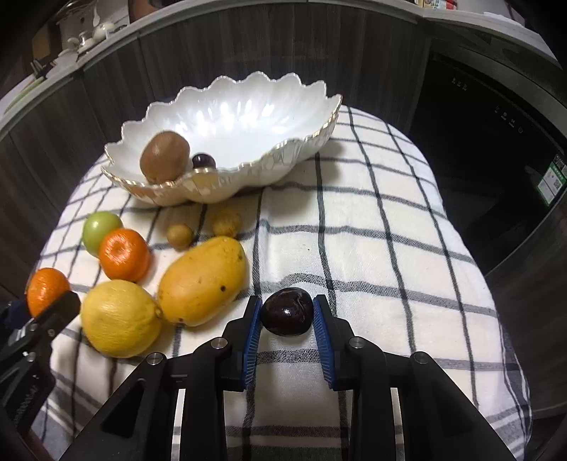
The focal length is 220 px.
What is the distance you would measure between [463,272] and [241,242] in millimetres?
207

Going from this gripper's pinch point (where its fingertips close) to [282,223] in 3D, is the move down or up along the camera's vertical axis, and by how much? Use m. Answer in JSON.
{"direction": "up", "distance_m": 0.055}

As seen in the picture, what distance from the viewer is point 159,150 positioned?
7.31 inches

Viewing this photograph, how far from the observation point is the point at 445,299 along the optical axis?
143mm

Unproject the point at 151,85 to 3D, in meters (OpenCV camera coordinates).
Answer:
(-0.523, -0.614, 0.554)

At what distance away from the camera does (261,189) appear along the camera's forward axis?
0.692 ft

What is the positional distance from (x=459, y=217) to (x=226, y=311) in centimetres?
66.8

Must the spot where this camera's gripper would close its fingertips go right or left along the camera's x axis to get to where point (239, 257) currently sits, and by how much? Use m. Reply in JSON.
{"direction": "left", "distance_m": 0.034}

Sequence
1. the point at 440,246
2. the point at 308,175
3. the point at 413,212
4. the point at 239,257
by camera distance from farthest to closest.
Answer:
the point at 308,175 → the point at 413,212 → the point at 440,246 → the point at 239,257

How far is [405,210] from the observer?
19.7 centimetres

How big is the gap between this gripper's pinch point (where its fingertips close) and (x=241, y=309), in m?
0.04

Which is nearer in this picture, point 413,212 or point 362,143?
point 413,212

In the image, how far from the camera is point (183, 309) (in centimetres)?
11.8

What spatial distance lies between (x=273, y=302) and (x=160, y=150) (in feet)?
0.64

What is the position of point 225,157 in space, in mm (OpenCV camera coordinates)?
(-77, -107, 248)

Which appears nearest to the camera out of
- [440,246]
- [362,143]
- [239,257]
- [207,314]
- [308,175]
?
[207,314]

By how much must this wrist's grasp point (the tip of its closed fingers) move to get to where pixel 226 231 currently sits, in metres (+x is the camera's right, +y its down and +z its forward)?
(-0.049, -0.046, 0.040)

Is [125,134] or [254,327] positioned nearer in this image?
[254,327]

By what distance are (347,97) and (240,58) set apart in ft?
1.30

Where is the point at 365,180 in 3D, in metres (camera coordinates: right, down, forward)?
(0.086, -0.069, 0.222)

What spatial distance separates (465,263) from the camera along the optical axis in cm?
16.0

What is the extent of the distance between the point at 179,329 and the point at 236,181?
0.386 feet

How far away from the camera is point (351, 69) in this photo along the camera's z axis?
0.53 metres

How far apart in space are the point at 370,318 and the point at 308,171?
16.3cm

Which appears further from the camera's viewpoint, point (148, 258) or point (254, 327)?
point (148, 258)

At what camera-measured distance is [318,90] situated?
235mm

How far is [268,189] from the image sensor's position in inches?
8.27
